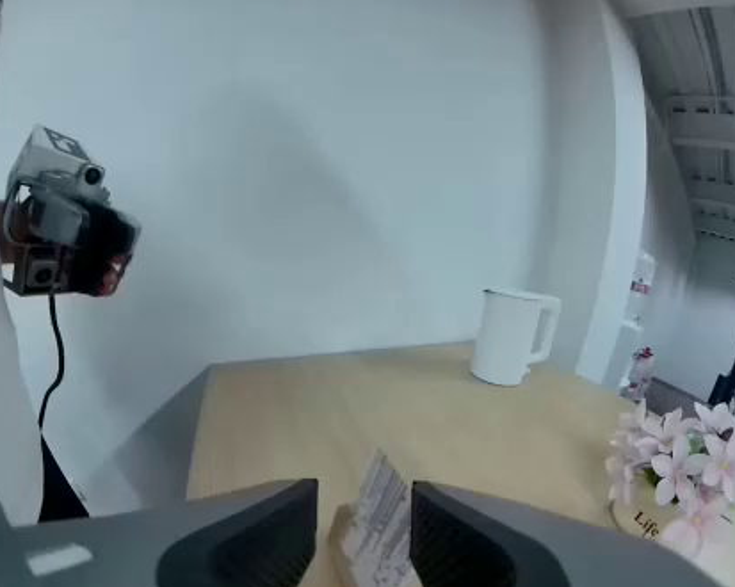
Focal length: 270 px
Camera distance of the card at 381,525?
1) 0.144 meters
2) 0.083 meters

1) 0.144 meters

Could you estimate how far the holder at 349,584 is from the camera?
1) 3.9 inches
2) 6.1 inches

2) 6.1 inches

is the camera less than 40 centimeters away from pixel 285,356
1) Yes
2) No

2) No

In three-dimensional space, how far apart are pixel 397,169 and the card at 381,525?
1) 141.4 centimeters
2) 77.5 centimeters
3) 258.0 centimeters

2) 77.5 centimeters

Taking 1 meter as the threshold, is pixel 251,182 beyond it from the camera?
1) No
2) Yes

1) No

